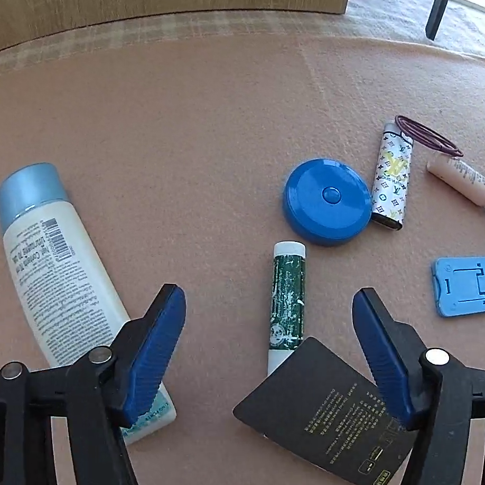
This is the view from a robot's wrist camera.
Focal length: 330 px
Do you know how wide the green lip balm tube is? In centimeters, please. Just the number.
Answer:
1.6
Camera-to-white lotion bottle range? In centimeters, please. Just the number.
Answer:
11.8
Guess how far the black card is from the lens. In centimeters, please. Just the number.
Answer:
12.4
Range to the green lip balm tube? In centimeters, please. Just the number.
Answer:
14.2
